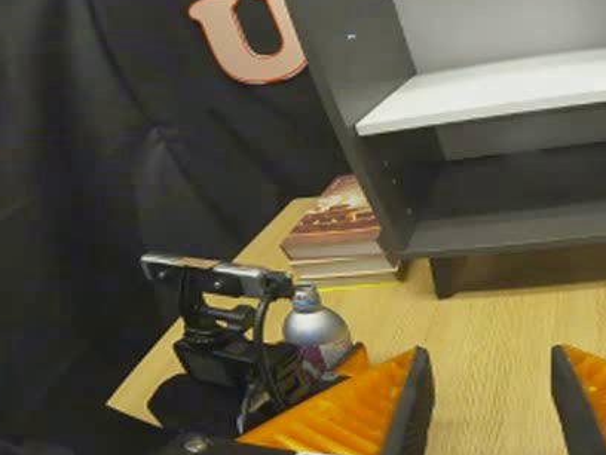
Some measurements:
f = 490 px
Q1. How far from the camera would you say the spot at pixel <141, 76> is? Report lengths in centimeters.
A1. 122.7cm

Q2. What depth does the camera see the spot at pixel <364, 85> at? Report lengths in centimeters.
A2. 61.2cm

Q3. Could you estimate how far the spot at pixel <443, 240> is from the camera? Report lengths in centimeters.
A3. 65.8cm

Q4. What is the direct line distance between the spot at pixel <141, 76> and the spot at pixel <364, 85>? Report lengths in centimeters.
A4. 86.1cm

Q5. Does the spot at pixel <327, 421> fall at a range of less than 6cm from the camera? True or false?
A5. false

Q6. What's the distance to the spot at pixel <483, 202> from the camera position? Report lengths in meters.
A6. 0.705m

